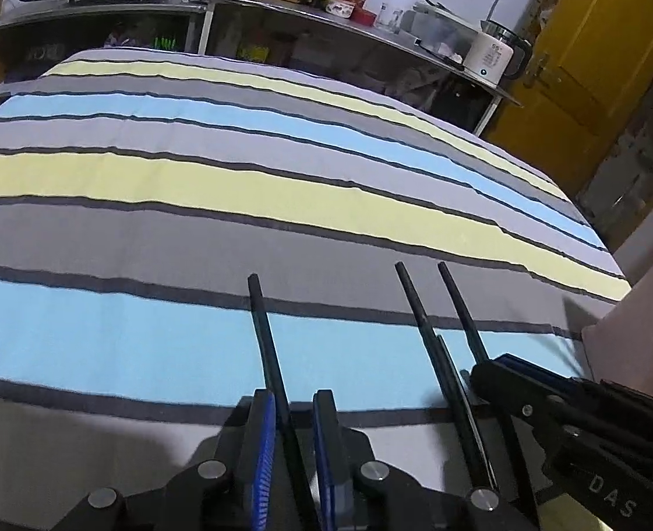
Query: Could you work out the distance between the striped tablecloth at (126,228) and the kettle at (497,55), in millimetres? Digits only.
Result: 1281
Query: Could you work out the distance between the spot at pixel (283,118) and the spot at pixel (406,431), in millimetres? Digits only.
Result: 251
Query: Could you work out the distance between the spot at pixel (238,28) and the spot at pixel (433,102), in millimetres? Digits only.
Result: 891
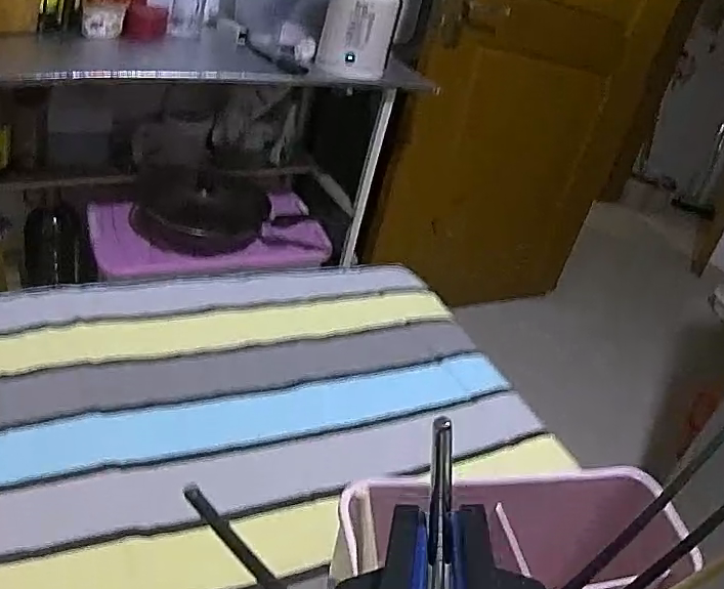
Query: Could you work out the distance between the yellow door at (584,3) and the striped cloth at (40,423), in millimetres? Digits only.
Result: 1583
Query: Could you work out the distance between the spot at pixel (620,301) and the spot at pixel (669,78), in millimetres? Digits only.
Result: 1565
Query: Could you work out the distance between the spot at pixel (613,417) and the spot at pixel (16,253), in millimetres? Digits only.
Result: 1680
